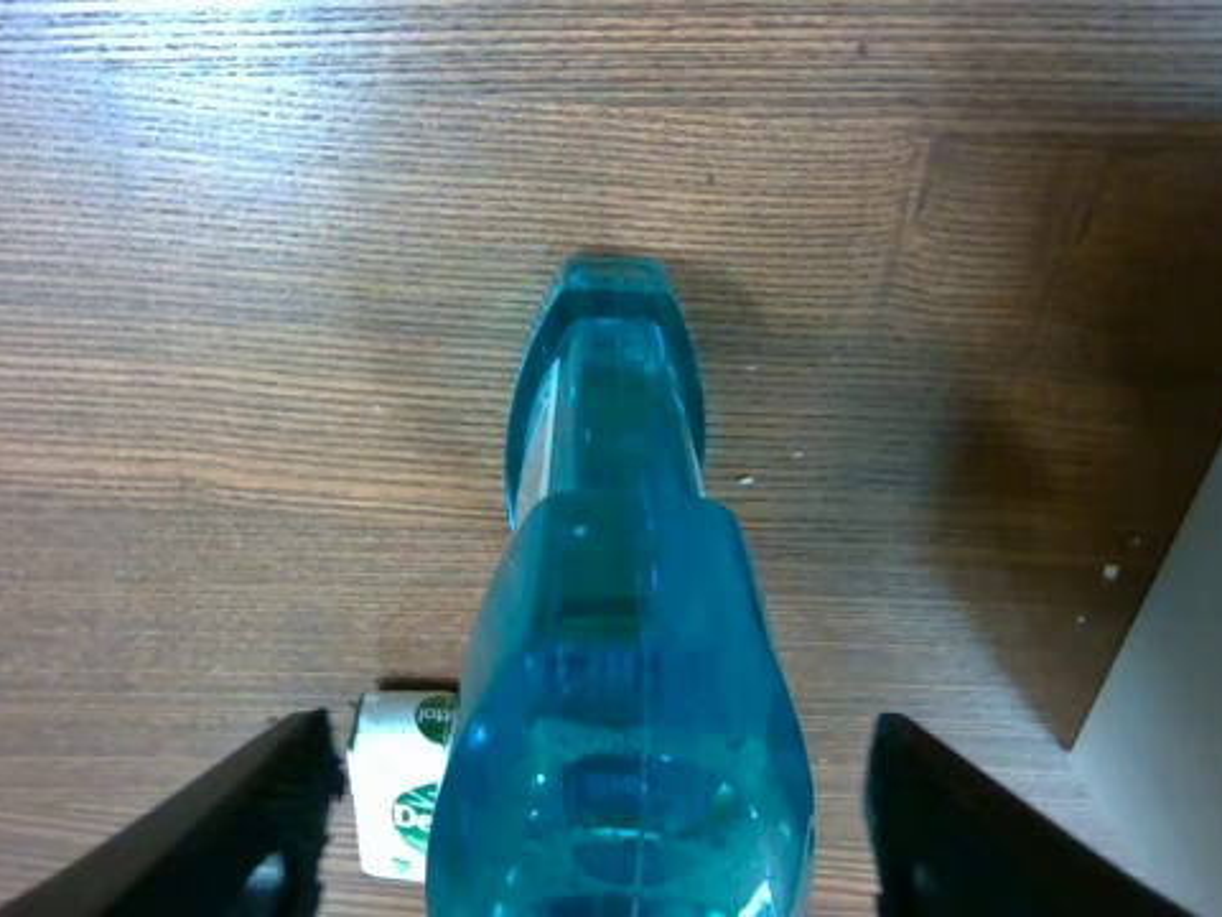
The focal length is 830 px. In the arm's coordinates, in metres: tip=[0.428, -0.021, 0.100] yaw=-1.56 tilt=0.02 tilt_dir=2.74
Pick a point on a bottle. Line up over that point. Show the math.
Bottle: at (622, 806)
Where the gripper would land: (605, 386)
Error right in the picture ~ 0.002 m
Error up in the picture ~ 0.019 m (measured parallel to the ground, though from here the point appears below the landing spot)
Picture right, in the arm's axes = (cos(yaw), sin(yaw)) = (cos(-1.56), sin(-1.56)) = (0.011, -1.000)
Picture up, in the arm's axes = (-sin(yaw), cos(yaw)) = (1.000, 0.011)
Move = error right * picture right + error up * picture up = 0.002 * (0.011, -1.000) + 0.019 * (1.000, 0.011) = (0.019, -0.002) m
New position = tip + move = (0.428, -0.021) + (0.019, -0.002) = (0.447, -0.023) m
Distance to move = sqrt(0.019**2 + (-0.002)**2) = 0.019 m
Lined up already (within 0.02 m)? 0.019 < 0.02, so yes
